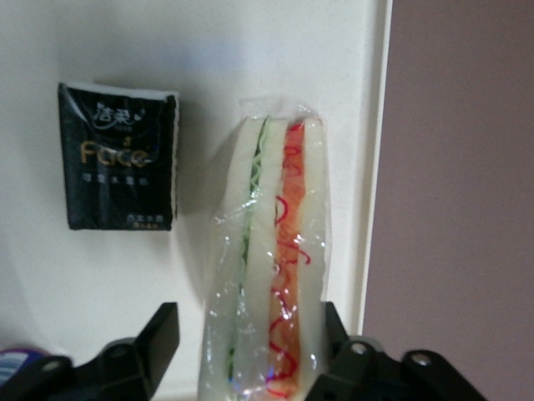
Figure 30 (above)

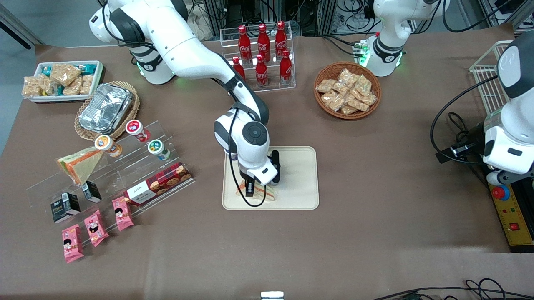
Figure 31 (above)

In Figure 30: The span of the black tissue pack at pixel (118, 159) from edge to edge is 5 cm.
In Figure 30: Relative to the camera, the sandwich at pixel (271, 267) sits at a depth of 14 cm.
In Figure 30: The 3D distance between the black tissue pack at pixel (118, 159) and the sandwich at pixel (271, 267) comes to 9 cm.
